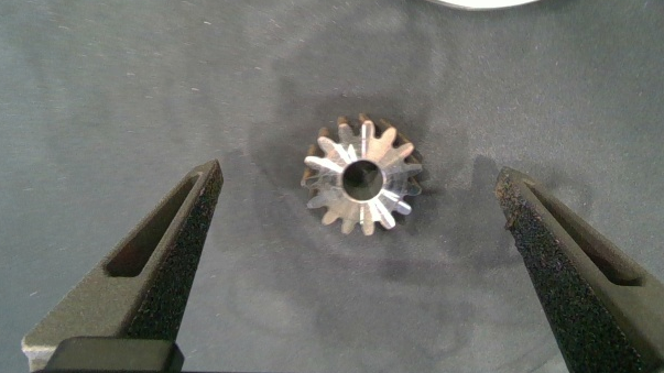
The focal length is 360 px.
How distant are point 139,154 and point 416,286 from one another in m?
0.13

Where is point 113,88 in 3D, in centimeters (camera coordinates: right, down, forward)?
(-8.5, -3.8, 13.8)

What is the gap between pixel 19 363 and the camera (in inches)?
6.98

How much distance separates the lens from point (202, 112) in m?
0.14

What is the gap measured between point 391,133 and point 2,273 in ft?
0.61

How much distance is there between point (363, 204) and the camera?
12.7 centimetres

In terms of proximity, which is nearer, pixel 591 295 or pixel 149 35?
pixel 591 295

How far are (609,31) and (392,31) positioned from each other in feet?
0.27

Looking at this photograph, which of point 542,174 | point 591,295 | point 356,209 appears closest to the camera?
point 591,295

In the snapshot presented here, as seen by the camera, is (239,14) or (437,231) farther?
(437,231)

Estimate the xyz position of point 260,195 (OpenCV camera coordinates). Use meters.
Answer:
(-0.030, 0.004, 0.152)

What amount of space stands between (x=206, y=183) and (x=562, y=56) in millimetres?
138

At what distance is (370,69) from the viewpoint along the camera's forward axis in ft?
0.45

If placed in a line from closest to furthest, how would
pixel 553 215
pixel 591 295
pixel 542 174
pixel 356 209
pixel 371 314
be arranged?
pixel 591 295
pixel 553 215
pixel 356 209
pixel 542 174
pixel 371 314

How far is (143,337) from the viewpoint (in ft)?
0.23

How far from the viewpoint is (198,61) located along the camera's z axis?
0.443 feet

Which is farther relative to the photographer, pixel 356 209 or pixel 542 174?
pixel 542 174

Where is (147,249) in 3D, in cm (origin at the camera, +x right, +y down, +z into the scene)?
(-4.5, 1.5, 8.7)

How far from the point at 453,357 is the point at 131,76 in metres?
0.19

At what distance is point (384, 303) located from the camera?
0.17 m

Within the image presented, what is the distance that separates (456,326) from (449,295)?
0.059 feet

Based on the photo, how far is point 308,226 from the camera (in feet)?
0.51

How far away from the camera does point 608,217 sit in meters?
0.16
